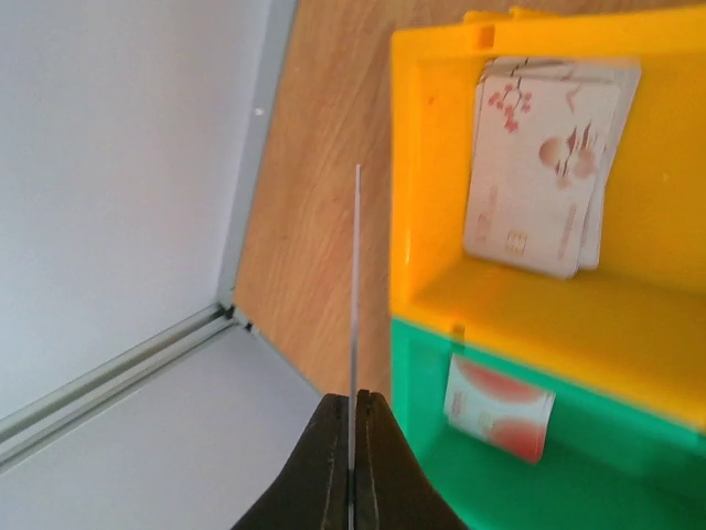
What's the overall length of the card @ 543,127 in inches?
It's 3.3 inches long.
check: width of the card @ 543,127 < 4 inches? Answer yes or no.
yes
